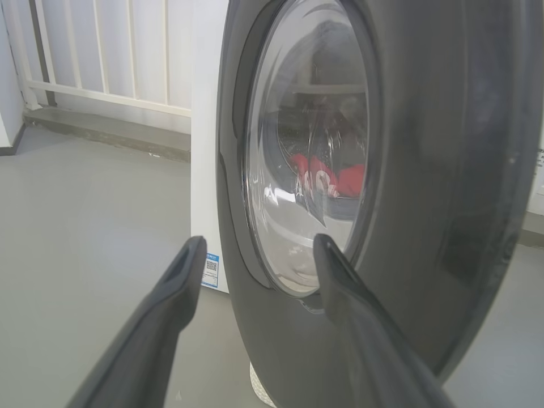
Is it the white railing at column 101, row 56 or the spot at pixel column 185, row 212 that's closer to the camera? the spot at pixel column 185, row 212
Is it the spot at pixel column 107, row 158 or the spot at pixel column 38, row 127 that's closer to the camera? the spot at pixel column 107, row 158
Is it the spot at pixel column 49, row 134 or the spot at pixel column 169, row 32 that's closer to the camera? the spot at pixel column 169, row 32
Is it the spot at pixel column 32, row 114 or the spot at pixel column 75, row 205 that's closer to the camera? the spot at pixel column 75, row 205
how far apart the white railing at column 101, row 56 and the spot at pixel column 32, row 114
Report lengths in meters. around 0.6 m
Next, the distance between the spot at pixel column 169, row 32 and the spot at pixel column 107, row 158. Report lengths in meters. around 0.7 m
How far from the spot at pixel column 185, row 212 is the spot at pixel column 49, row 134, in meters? around 1.2 m
